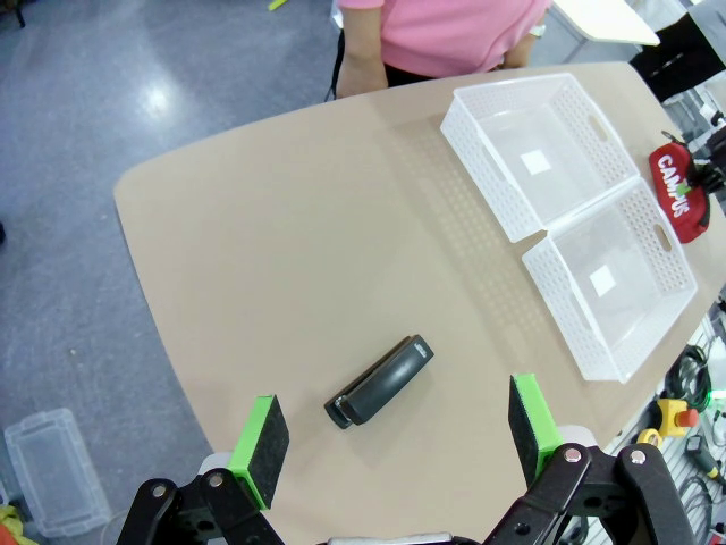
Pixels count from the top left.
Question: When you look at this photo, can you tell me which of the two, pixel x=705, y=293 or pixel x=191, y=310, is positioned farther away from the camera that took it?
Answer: pixel x=705, y=293

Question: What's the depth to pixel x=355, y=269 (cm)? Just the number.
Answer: 45.8

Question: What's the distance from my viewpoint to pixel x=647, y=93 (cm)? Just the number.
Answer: 81.6

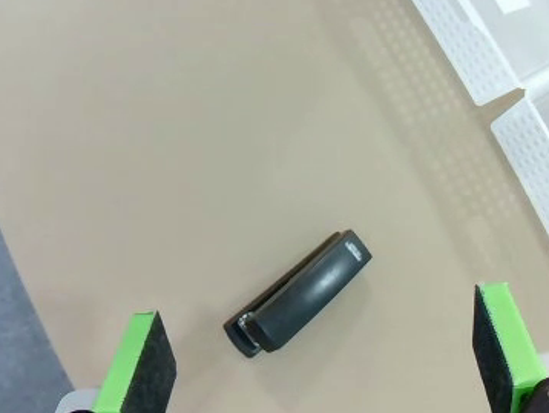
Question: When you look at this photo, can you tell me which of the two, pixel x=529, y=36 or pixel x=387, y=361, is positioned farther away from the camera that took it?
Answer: pixel x=529, y=36

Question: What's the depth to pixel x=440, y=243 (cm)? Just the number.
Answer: 47.7

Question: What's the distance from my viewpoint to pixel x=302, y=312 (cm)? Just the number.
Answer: 38.2

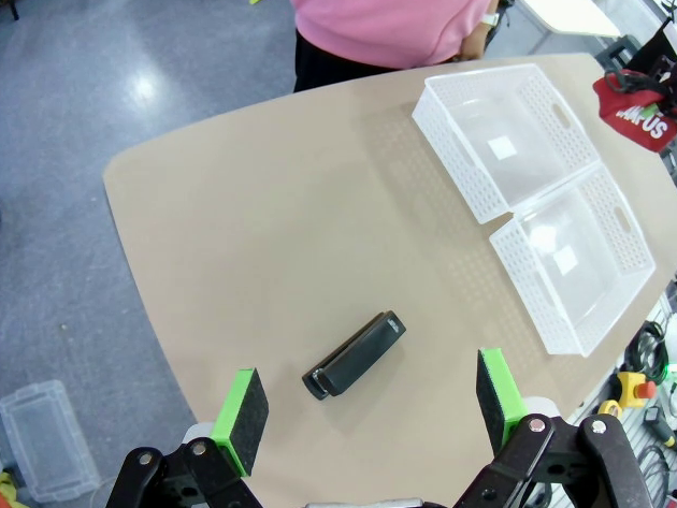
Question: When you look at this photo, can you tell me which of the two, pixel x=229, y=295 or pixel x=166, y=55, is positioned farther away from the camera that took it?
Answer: pixel x=166, y=55

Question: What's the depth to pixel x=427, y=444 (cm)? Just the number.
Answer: 41.3

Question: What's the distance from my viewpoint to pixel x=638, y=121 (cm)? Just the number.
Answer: 46.0

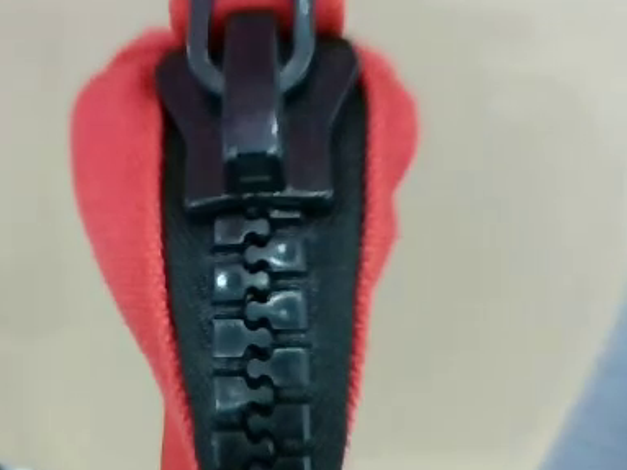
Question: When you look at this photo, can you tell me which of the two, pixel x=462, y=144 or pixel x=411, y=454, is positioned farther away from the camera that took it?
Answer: pixel x=411, y=454

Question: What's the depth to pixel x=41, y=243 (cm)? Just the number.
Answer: 32.7

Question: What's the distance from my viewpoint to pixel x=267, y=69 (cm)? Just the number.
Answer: 7.8

